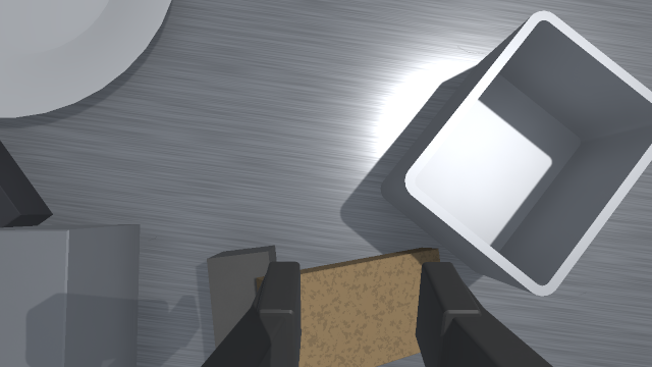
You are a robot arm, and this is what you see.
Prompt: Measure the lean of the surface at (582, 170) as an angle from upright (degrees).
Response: 0 deg

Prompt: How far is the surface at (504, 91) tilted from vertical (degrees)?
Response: 90 deg

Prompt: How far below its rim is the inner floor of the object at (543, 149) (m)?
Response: 0.074 m

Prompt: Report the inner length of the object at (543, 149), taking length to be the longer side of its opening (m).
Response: 0.122 m

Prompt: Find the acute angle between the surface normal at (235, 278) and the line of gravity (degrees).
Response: 0 deg

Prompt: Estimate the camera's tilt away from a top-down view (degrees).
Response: 4 deg

